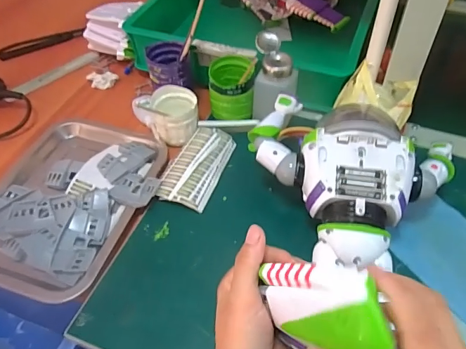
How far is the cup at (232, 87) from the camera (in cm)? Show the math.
Opposite edges: (232, 55), (232, 120)
Real size ≈ 9.3 cm
Size in pixels = 120 - 55 = 65 px
Focal length ≈ 390 px
Depth = focal length · real size / size in pixels = 390 · 9.3 / 65 = 55.8 cm
